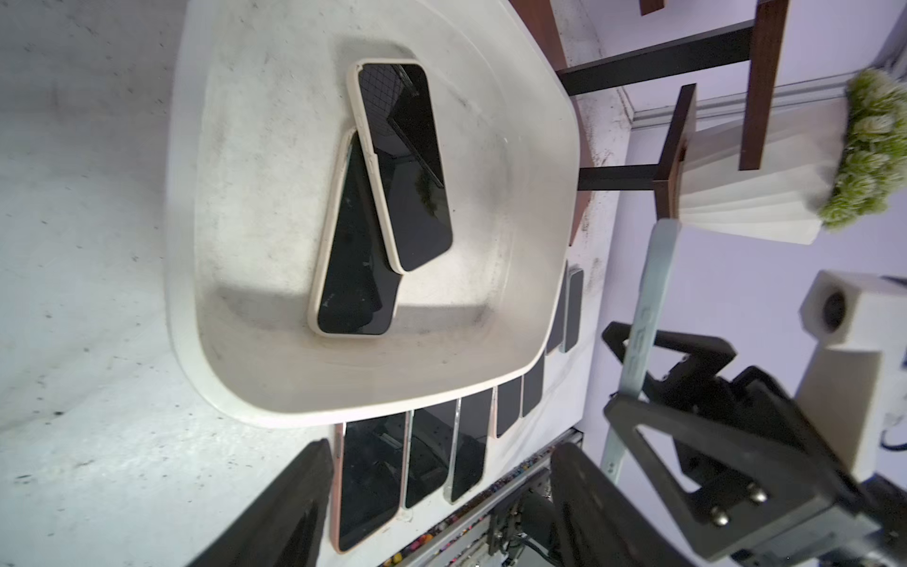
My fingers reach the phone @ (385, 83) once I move 5 cm to the left, 10 cm up and 23 cm forward.
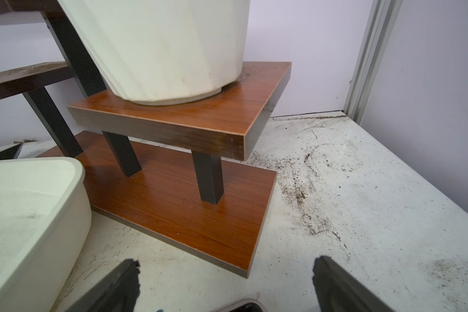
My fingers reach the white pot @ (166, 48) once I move 3 cm to the left, 9 cm up and 5 cm forward.
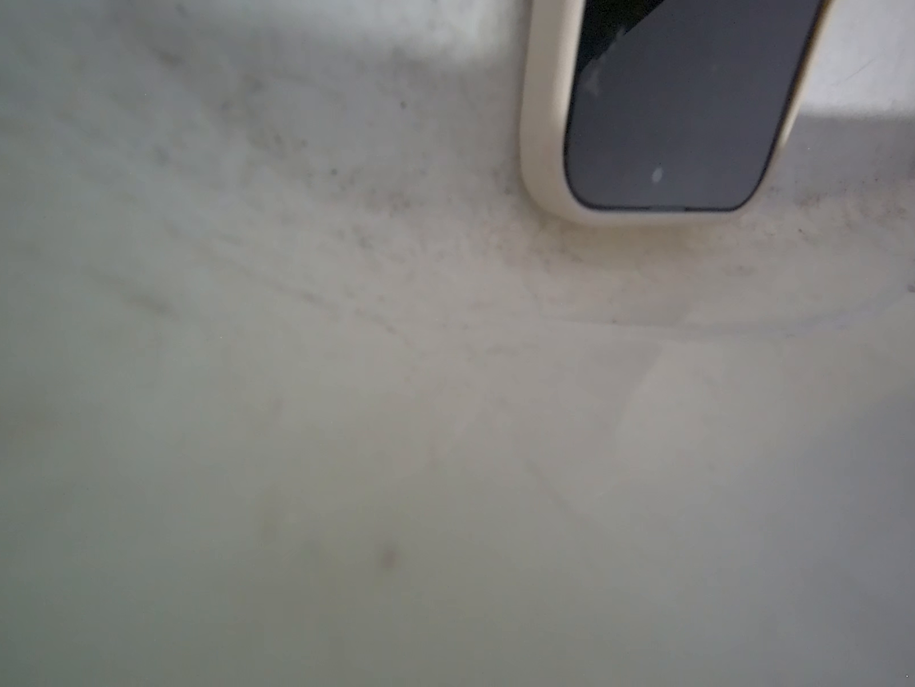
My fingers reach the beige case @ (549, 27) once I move 1 cm to the right, 10 cm up and 1 cm forward.
